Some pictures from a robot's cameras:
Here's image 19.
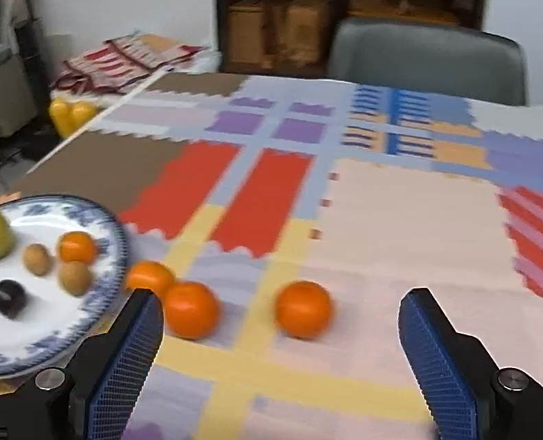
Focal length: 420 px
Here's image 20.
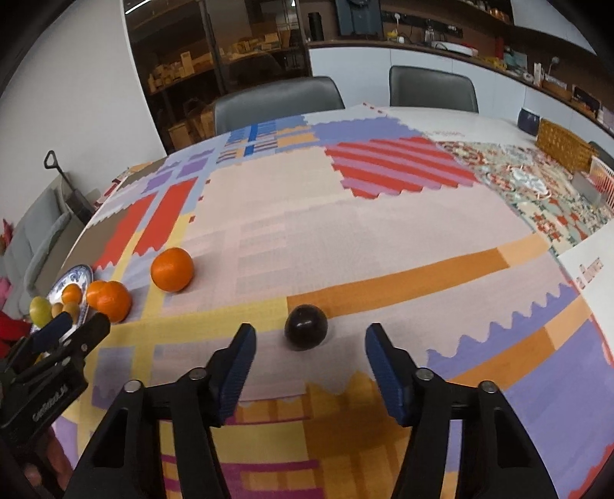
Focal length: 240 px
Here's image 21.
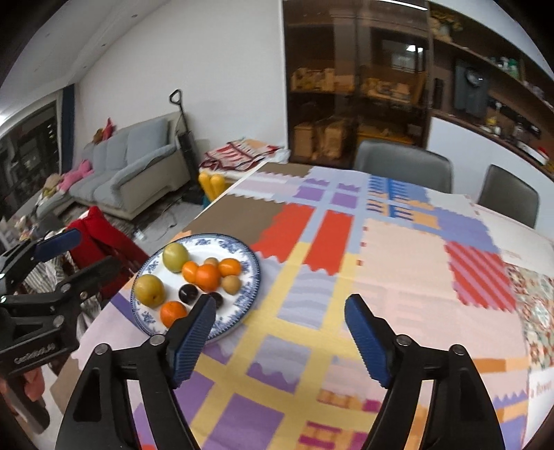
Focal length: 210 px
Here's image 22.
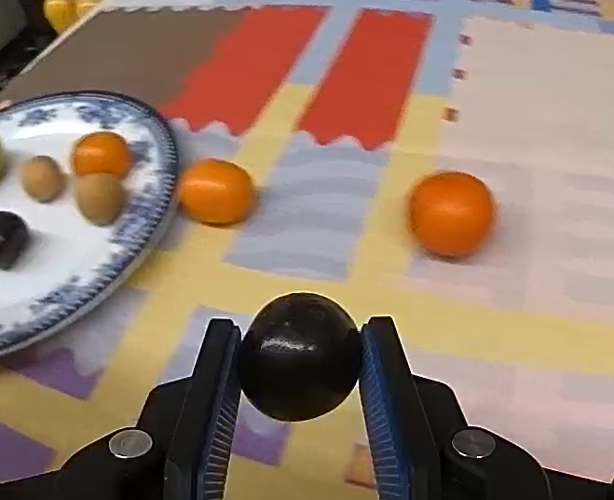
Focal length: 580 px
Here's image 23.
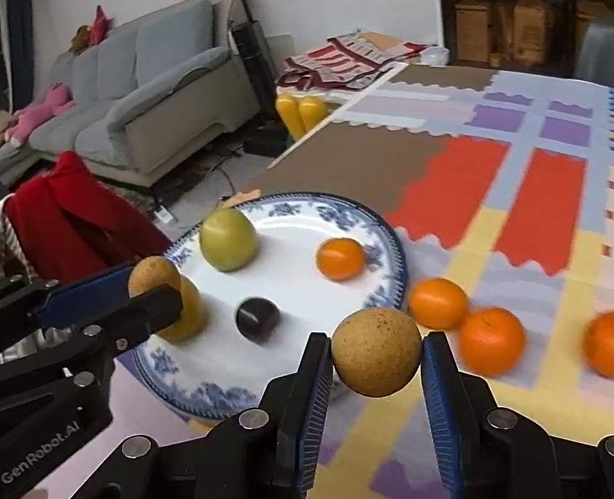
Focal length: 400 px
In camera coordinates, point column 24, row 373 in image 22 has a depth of 9 inches.
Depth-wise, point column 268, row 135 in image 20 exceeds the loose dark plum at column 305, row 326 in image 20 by 12 inches.
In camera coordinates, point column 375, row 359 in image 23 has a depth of 4 inches.
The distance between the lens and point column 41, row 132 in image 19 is 76 inches.
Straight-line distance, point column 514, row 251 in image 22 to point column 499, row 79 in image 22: 6 inches.
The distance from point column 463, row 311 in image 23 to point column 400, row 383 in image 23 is 5 inches.
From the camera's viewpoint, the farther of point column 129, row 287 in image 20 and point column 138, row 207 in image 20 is point column 138, row 207 in image 20.
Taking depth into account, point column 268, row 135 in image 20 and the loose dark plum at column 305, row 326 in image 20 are 17 inches apart.
